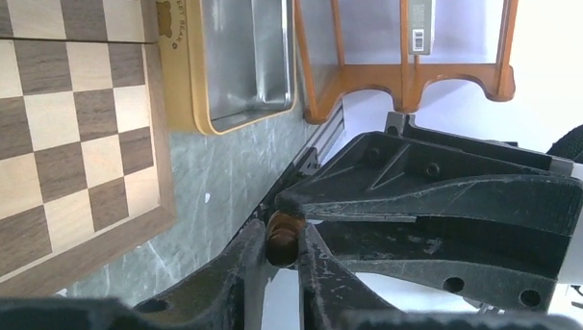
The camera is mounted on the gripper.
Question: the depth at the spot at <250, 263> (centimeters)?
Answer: I'd estimate 9.8 cm.

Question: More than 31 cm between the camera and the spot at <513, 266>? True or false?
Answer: false

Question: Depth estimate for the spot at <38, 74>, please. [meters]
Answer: Maybe 0.225 m.

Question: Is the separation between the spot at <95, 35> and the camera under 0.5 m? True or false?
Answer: true

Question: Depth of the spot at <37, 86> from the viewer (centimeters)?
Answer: Its depth is about 22.5 cm.

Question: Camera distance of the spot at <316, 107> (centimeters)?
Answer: Approximately 65.5 cm.

